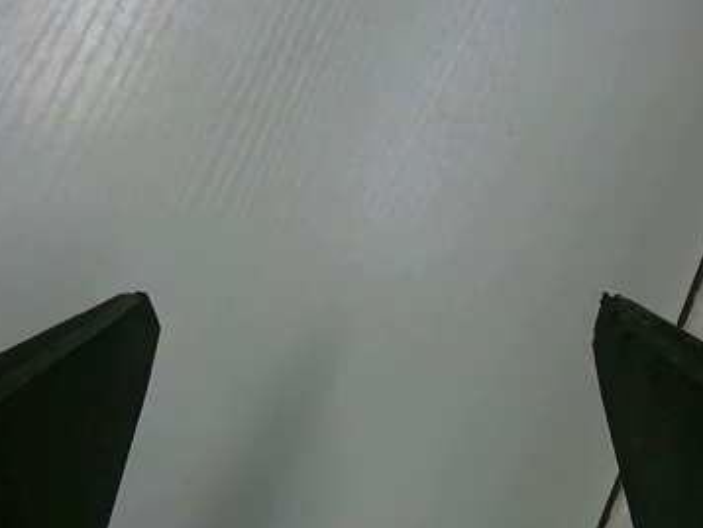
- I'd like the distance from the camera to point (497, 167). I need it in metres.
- 0.315 metres
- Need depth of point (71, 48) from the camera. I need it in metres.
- 0.250 metres
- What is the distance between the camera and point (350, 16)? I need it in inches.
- 11.2 inches
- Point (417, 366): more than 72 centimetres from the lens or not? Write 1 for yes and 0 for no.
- 0
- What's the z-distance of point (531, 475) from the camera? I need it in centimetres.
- 33.3 centimetres
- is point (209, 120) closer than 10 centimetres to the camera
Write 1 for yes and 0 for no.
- 0
